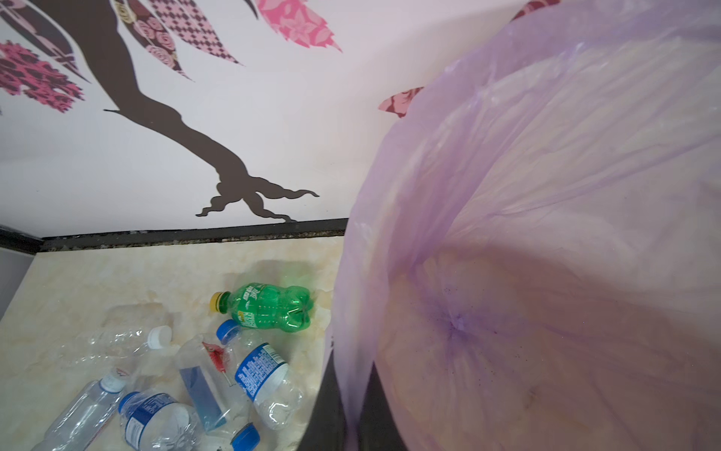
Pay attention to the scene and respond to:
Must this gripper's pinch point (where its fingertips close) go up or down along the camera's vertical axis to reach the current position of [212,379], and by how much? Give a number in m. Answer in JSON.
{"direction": "down", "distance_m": 0.160}

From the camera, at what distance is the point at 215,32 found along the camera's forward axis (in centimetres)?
21.9

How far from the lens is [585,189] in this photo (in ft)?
0.598

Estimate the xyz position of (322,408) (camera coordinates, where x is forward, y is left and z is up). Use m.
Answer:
(0.065, 0.007, -0.047)

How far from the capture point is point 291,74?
0.254 meters

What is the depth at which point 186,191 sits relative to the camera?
1.430ft

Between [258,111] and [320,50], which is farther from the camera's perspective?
[258,111]

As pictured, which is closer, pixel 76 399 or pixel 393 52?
pixel 393 52

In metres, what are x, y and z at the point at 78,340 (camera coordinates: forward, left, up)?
(0.460, 0.494, -0.217)

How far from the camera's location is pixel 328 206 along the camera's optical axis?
463mm

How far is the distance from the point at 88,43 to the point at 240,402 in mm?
403

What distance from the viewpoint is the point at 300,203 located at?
1.510ft

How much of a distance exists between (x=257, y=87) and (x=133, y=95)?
13.8cm

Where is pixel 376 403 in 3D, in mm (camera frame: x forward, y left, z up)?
(65, -7, -46)

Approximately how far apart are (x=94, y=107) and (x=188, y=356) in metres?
0.320

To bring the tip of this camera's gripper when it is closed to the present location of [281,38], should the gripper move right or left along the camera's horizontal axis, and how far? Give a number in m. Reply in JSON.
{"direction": "left", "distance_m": 0.060}

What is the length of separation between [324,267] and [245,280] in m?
0.144

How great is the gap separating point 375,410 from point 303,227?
1.432 ft

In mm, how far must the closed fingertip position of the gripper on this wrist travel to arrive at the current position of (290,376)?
306

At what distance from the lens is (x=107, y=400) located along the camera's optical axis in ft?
1.231

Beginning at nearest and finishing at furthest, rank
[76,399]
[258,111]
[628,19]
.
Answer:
[628,19] → [258,111] → [76,399]

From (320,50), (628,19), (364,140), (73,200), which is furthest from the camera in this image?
(73,200)

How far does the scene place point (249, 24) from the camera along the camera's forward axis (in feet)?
0.704

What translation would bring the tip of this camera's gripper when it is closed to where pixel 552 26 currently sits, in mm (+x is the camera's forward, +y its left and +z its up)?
(14, -88, 126)

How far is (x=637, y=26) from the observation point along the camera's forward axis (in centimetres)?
10.6

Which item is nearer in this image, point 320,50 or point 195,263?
point 320,50

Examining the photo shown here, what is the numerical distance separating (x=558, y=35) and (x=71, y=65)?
39.0 cm
